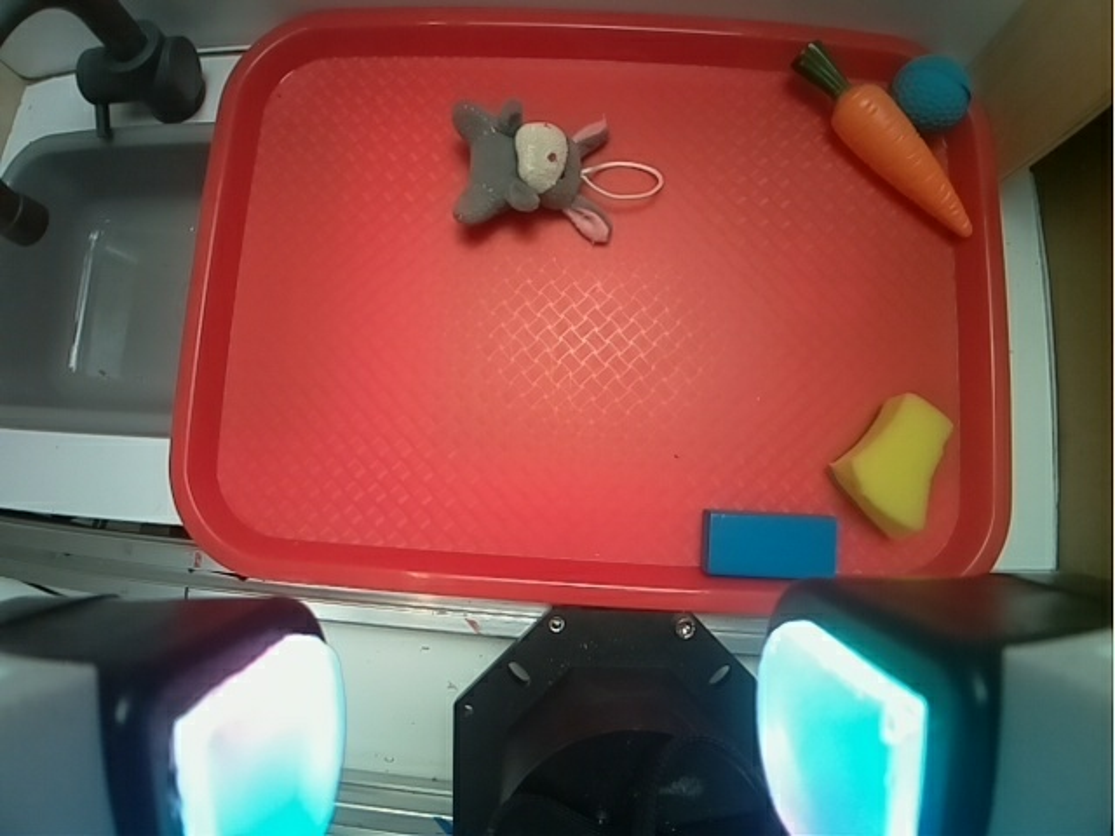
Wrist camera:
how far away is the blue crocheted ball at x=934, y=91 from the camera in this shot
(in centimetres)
Looks like 28.1 cm.
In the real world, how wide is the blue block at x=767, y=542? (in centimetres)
About 3.2 cm.
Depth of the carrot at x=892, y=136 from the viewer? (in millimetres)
It's about 290 mm away.
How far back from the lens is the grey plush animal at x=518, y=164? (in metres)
Approximately 0.289 m.
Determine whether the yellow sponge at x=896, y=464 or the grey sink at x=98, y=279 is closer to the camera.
That's the yellow sponge.
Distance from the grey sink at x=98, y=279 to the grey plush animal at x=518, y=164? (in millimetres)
Close to 276 mm.
